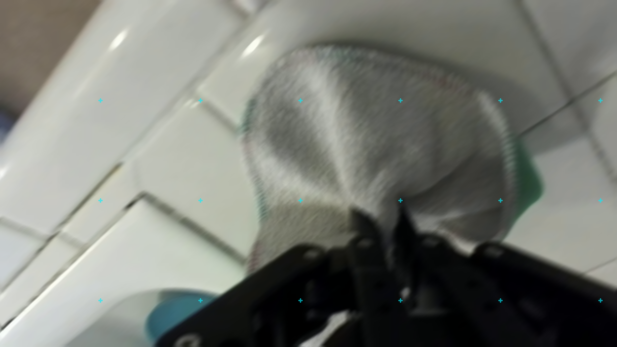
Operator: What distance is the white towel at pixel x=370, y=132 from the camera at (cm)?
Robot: The white towel at pixel x=370, y=132 sits 14.1 cm from the camera.
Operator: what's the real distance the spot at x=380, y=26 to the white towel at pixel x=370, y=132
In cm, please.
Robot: The vector from the spot at x=380, y=26 to the white towel at pixel x=370, y=132 has a length of 3.9 cm.
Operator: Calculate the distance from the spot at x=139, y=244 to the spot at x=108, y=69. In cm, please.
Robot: The spot at x=139, y=244 and the spot at x=108, y=69 sit about 9.6 cm from each other.
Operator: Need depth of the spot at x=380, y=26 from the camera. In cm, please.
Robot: The spot at x=380, y=26 appears at a camera distance of 14.1 cm.
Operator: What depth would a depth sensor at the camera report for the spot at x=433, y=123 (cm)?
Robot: Seen from the camera, the spot at x=433, y=123 lies at a depth of 14.5 cm.
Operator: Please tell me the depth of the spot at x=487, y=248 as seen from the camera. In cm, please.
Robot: The spot at x=487, y=248 is at a depth of 12.0 cm.
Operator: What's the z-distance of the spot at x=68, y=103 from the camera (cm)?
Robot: The spot at x=68, y=103 appears at a camera distance of 15.6 cm.
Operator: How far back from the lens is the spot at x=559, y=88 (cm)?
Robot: From the lens, the spot at x=559, y=88 is about 15.5 cm away.
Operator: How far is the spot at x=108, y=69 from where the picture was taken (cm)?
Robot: The spot at x=108, y=69 lies at roughly 14.8 cm from the camera.
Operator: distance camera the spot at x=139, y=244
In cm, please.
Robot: From the lens, the spot at x=139, y=244 is about 20.3 cm away.
